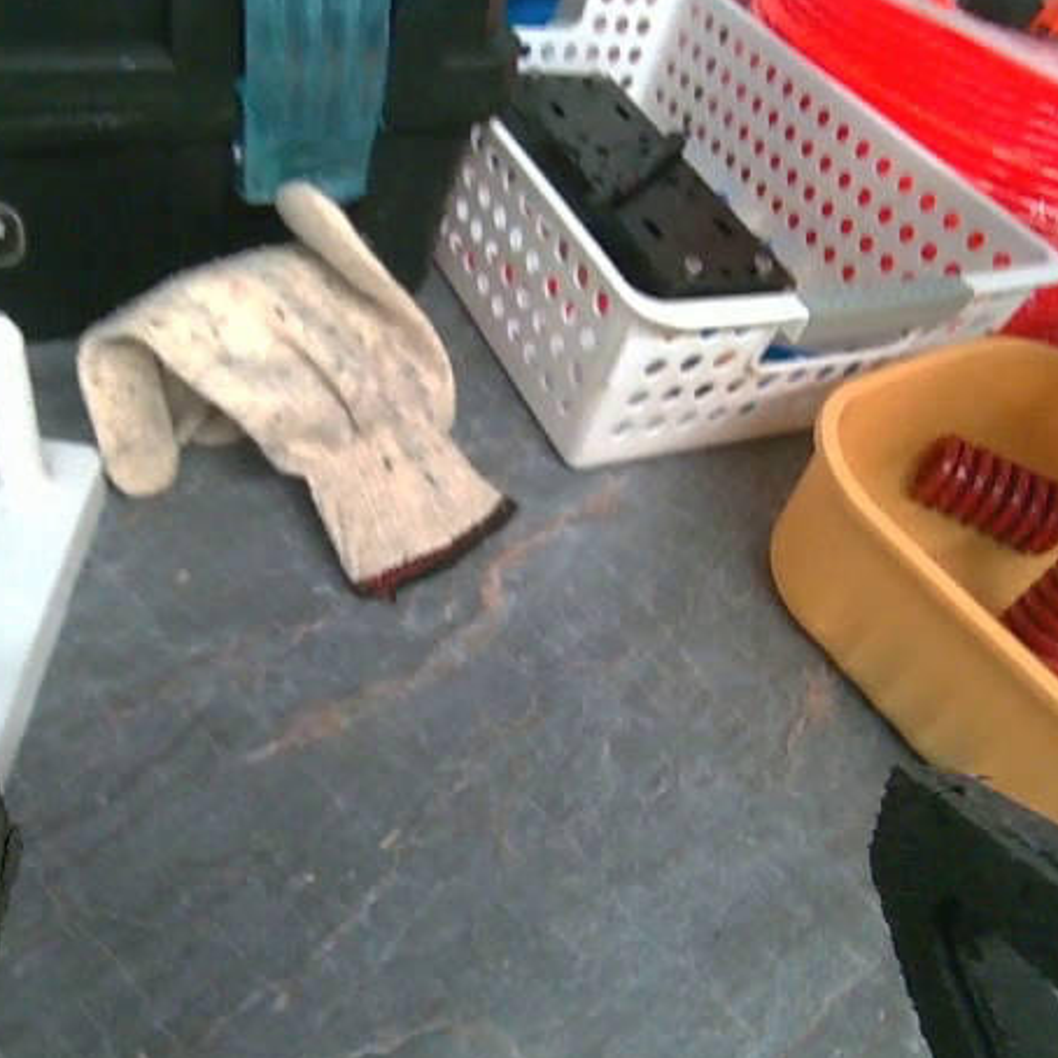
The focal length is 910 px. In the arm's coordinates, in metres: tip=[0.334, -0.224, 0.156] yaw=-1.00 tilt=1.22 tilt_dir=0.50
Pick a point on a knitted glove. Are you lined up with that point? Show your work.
Knitted glove: at (306, 381)
Spot straight below the gripper: below the image
Error right in the image ≈ -0.033 m
Error up in the image ≈ 0.201 m
Image right, in the arm's axes = (cos(yaw), sin(yaw)) = (cos(-1.00), sin(-1.00)) = (0.540, -0.841)
Image up, in the arm's axes = (-sin(yaw), cos(yaw)) = (0.841, 0.540)
Move = error right × image right + error up × image up = -0.033 × (0.540, -0.841) + 0.201 × (0.841, 0.540) = (0.151, 0.136) m
Goal = tip + move = (0.334, -0.224) + (0.151, 0.136) = (0.485, -0.088) m
Distance to move = √(0.151² + 0.136²) = 0.203 m
Lined up (within 0.02 m)? 0.203 ≥ 0.02, so no
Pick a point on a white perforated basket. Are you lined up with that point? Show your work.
White perforated basket: at (621, 322)
Spot straight below the gripper: below the image
Error right in the image ≈ 0.064 m
Error up in the image ≈ 0.211 m
Image right, in the arm's axes = (cos(yaw), sin(yaw)) = (cos(-1.00), sin(-1.00)) = (0.540, -0.841)
Image up, in the arm's axes = (-sin(yaw), cos(yaw)) = (0.841, 0.540)
Move = error right × image right + error up × image up = 0.064 × (0.540, -0.841) + 0.211 × (0.841, 0.540) = (0.212, 0.060) m
Goal = tip + move = (0.334, -0.224) + (0.212, 0.060) = (0.546, -0.164) m
Distance to move = √(0.212² + 0.060²) = 0.220 m
Lined up (within 0.02 m)? 0.220 ≥ 0.02, so no
